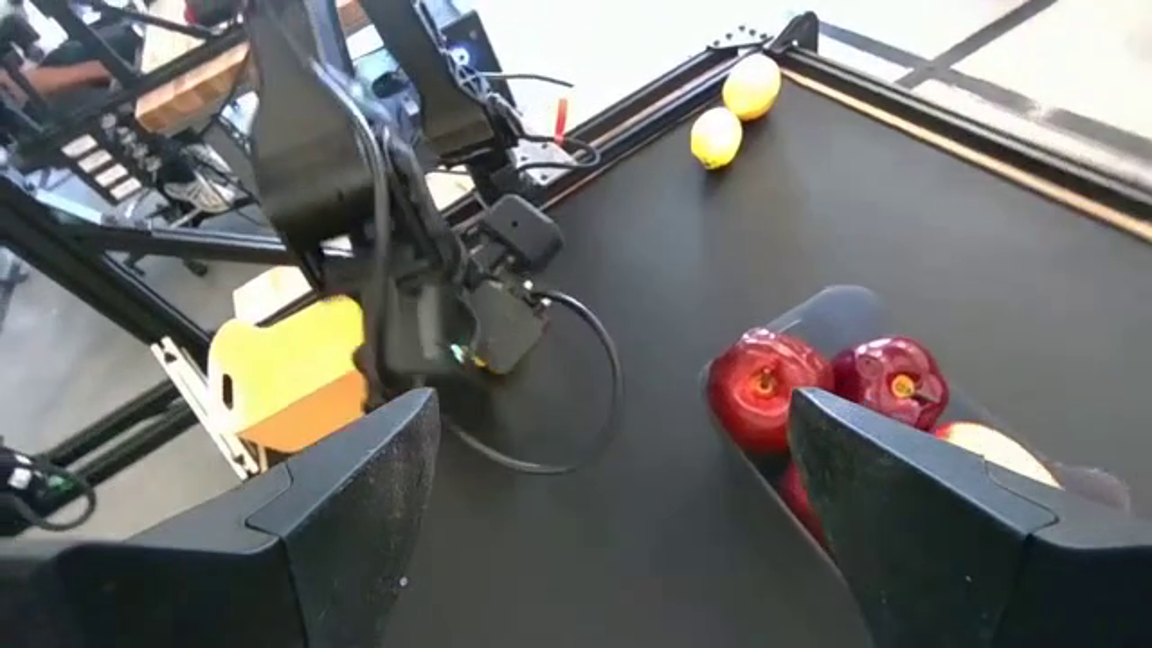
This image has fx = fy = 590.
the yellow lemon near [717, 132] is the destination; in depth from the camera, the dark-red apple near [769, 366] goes farther
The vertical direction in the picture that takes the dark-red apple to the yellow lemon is up.
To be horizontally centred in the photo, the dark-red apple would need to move left.
